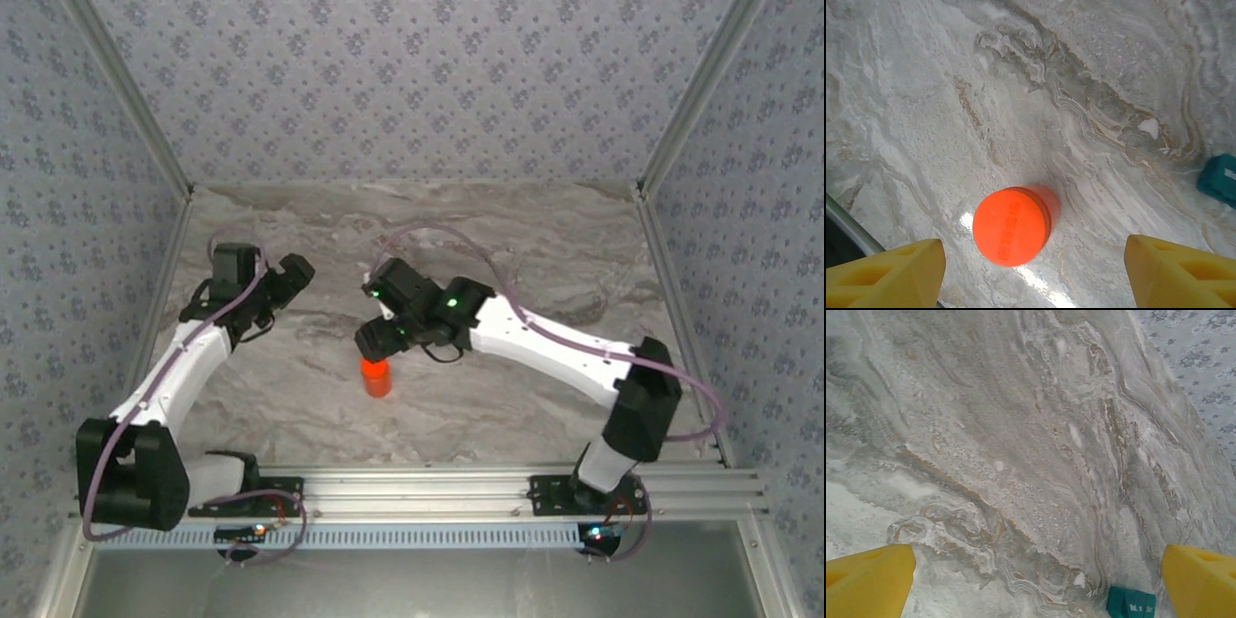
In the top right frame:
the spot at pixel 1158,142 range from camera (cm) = 25.3
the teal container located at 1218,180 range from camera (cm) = 21.2
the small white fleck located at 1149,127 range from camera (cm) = 25.6
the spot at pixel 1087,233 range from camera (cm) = 25.8
